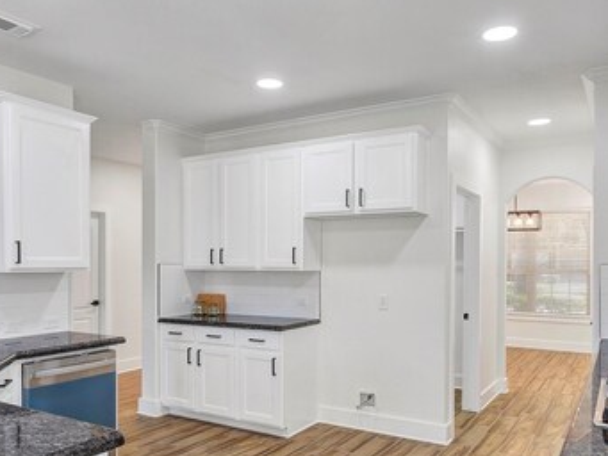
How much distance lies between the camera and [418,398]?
4.20 metres

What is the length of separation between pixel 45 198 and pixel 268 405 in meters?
2.21

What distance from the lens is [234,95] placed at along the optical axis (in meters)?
4.21

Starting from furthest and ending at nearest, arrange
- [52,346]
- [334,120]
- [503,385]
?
1. [503,385]
2. [334,120]
3. [52,346]

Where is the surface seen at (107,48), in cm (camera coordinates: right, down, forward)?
(-114, -104, 328)

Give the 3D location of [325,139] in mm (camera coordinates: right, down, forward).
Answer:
(163, -682, 4407)

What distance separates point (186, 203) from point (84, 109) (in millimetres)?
1163

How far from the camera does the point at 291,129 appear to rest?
4.98 metres

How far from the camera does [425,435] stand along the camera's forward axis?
4154mm

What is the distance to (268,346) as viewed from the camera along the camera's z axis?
429 cm

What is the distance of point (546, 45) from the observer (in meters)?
3.24

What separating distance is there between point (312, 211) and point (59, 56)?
207 centimetres

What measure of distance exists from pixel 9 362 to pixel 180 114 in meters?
2.61

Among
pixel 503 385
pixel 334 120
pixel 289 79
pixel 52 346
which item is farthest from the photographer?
pixel 503 385

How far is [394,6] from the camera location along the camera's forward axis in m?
2.75

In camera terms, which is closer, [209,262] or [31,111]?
[31,111]

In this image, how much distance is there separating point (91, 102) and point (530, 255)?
22.9ft

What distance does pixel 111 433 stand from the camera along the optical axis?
1429 mm

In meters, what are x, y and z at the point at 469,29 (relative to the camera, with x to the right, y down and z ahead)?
(0.87, -1.04, 3.03)

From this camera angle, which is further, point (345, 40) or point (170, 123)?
point (170, 123)

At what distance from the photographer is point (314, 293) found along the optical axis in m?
4.75

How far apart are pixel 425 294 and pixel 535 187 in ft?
17.7

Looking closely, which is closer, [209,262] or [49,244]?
[49,244]
